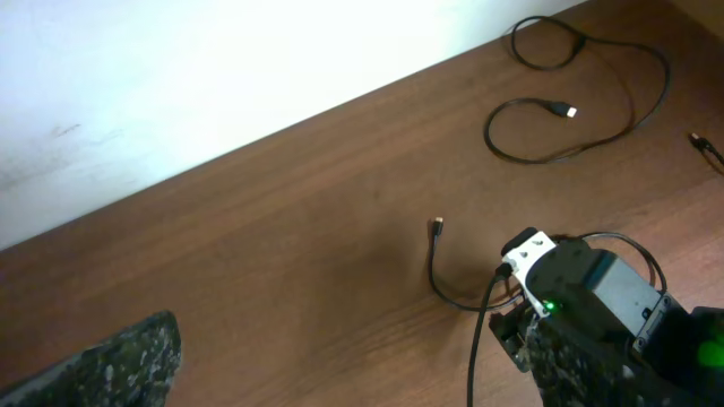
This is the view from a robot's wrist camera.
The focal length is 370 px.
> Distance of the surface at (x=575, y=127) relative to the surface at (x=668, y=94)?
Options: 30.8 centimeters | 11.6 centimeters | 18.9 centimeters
18.9 centimeters
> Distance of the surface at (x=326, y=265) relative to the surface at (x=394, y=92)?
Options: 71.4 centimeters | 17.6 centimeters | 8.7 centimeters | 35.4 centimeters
35.4 centimeters
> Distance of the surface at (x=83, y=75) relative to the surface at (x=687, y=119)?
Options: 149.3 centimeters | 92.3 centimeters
92.3 centimeters
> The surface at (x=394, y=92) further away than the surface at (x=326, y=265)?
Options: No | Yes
Yes
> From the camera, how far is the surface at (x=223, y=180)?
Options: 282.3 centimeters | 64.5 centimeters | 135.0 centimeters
64.5 centimeters
